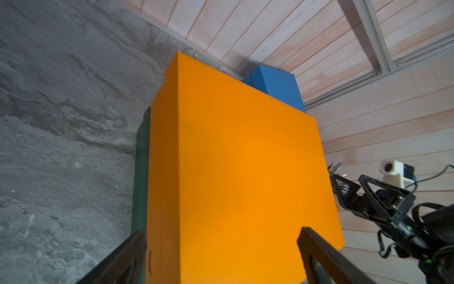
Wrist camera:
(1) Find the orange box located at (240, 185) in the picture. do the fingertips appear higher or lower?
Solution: Lower
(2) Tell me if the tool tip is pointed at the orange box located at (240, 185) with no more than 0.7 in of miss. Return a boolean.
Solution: False
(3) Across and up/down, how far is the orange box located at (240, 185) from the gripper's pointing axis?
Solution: Right: 0.7 in, then down: 1.3 in
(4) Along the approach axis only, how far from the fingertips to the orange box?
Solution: 3.1 in
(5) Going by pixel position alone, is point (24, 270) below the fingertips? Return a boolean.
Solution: True
